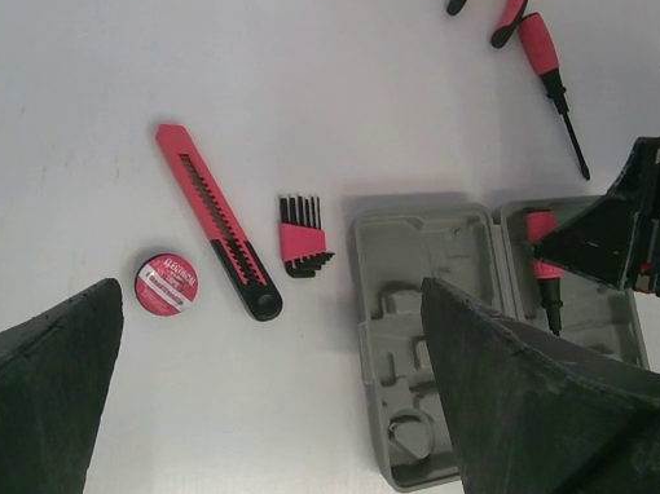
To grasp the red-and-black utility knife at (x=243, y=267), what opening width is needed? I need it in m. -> ~0.024 meters.
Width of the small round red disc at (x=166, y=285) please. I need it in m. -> ~0.041 meters.
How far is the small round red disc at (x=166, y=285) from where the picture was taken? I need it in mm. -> ~343 millimeters.
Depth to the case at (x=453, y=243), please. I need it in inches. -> ~16.2 inches.
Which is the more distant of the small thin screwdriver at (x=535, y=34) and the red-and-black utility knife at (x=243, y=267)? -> The small thin screwdriver.
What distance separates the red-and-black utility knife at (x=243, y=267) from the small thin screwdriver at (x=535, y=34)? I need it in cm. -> ~34.8 centimeters.
